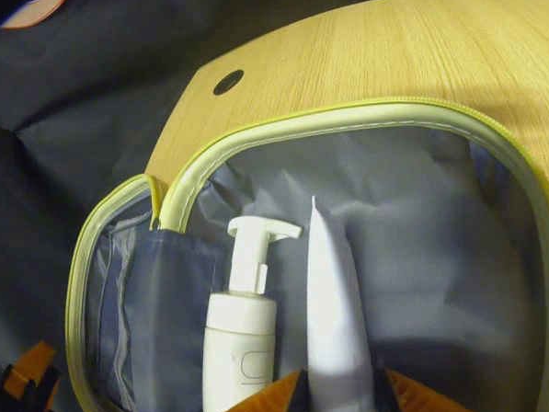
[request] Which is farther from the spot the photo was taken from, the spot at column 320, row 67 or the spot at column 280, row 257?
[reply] The spot at column 320, row 67.
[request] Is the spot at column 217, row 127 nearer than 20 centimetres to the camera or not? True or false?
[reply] False.
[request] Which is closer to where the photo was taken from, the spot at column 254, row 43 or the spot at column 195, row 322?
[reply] The spot at column 195, row 322.
